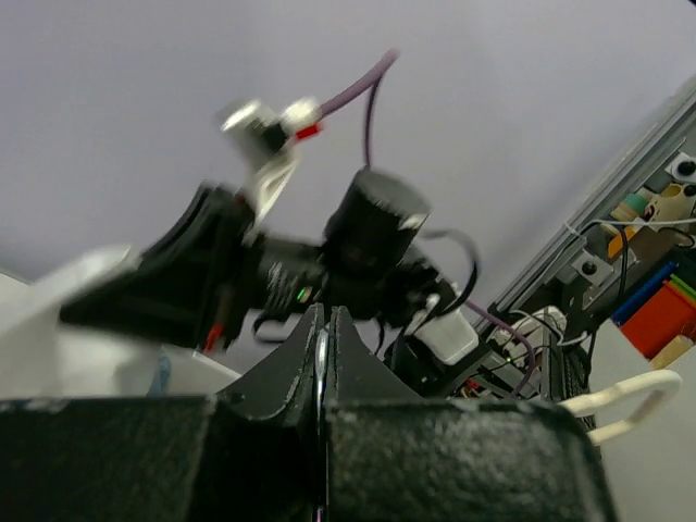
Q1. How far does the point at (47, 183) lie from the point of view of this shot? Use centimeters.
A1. 74.4 cm

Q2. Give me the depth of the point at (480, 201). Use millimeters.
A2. 740 mm

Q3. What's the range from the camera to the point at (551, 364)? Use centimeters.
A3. 76.6 cm

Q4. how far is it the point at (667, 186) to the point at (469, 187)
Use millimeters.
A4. 302 mm

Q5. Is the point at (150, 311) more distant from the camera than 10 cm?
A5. Yes

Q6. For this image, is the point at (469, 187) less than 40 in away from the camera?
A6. Yes

